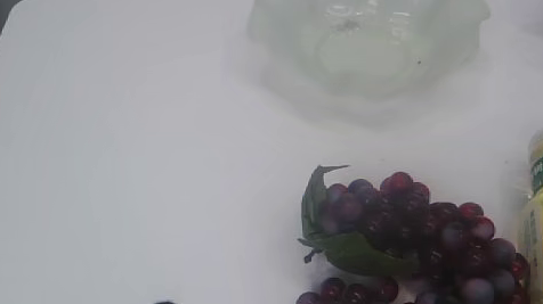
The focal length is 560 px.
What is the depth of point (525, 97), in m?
0.52
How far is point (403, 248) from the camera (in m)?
0.38
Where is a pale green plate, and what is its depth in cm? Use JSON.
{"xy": [367, 7], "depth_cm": 58.7}
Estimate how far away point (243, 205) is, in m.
0.46
